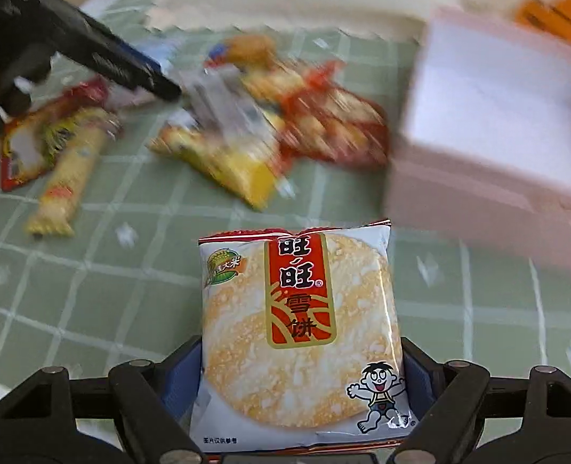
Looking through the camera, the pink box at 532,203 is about 190 millimeters away.
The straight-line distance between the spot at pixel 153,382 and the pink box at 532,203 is 204 millimeters.
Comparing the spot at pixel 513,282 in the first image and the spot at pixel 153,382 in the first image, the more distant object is the spot at pixel 513,282 in the first image.
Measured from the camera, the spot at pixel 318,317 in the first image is 119 millimeters away.
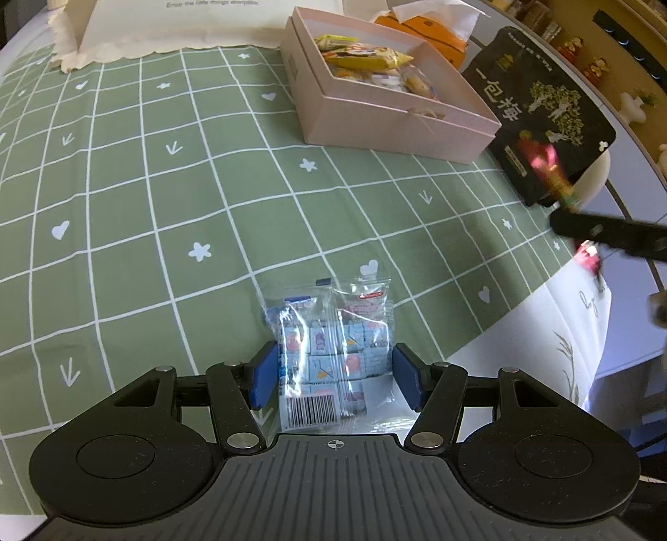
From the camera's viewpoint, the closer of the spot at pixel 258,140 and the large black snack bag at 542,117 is the spot at pixel 258,140.
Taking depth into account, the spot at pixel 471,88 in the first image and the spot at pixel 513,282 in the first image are 192 millimeters apart.
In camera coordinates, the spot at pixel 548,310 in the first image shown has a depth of 195 millimeters.
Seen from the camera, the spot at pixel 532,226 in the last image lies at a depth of 318 millimeters.
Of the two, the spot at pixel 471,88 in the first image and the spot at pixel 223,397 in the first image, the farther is the spot at pixel 471,88 in the first image.
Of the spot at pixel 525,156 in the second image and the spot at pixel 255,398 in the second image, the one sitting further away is the spot at pixel 525,156 in the second image.
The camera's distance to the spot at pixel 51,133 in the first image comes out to 316 millimeters.
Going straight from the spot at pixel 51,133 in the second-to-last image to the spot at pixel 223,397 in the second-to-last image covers 319 millimeters.
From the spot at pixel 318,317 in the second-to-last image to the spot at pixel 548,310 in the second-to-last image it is 165 millimeters.
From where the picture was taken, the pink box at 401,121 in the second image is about 242 millimeters away.
